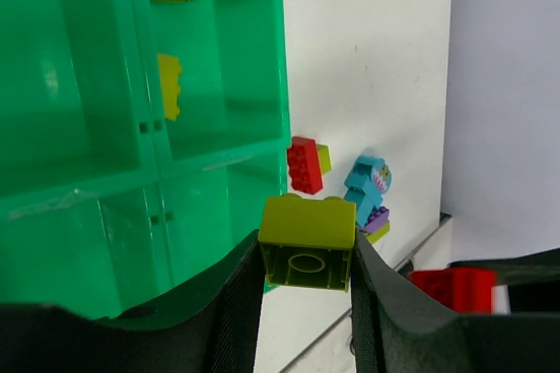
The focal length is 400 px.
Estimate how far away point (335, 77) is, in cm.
49.8
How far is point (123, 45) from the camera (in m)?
0.223
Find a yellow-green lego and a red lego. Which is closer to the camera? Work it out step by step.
Yellow-green lego: pixel (307, 236), depth ≈ 13.4 cm
Red lego: pixel (302, 160), depth ≈ 44.6 cm
Compare the depths: 13.4 < 44.6
Closer to the camera: yellow-green lego
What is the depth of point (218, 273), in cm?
10.1
